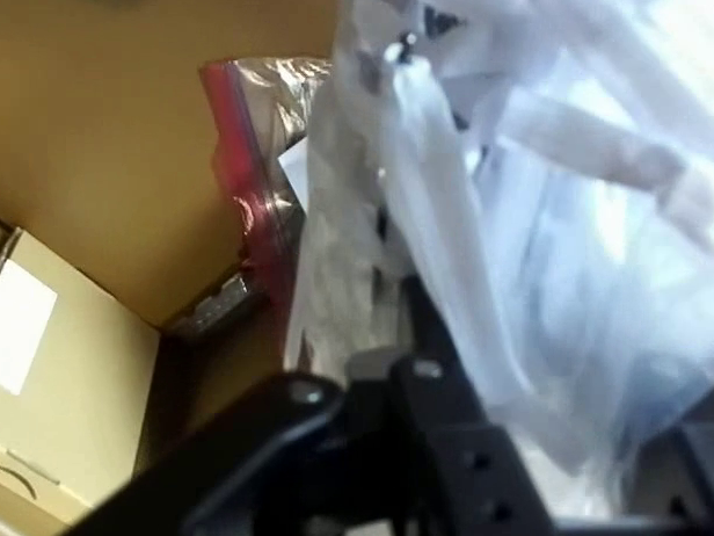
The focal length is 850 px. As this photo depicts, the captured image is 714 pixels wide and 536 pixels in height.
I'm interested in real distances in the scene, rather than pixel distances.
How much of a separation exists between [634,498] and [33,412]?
0.57 meters

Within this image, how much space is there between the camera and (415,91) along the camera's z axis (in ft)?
0.49

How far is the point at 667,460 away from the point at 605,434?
0.03 meters

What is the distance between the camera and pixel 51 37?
25.01 inches

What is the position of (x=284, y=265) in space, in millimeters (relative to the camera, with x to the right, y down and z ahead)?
(-60, -2, 699)

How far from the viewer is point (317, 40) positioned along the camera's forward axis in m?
0.63

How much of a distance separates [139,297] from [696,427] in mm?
724

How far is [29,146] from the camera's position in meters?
0.69

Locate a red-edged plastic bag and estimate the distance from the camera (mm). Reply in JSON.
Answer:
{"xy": [257, 175], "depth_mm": 687}

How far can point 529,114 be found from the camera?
0.467ft

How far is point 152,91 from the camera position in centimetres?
65.3

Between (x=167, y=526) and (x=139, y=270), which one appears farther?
(x=139, y=270)

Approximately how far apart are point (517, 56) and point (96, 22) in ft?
1.79

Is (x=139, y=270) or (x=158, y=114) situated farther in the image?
(x=139, y=270)

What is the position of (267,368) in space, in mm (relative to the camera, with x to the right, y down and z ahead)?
(-75, 83, 707)

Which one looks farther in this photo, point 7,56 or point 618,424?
point 7,56

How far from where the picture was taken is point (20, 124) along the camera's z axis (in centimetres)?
68.0

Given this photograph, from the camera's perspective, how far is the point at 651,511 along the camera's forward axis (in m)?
0.12
